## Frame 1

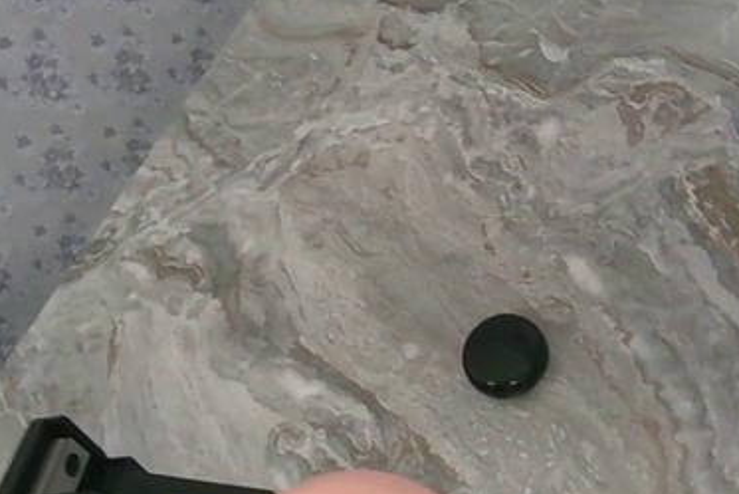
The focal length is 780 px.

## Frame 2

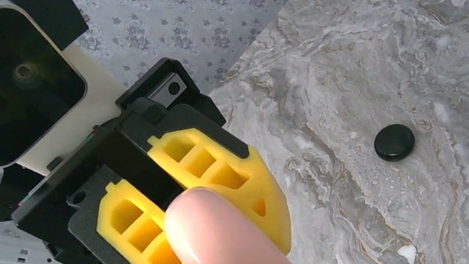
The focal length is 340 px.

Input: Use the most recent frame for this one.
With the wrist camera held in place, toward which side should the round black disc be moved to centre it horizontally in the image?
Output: left
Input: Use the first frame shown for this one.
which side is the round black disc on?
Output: right
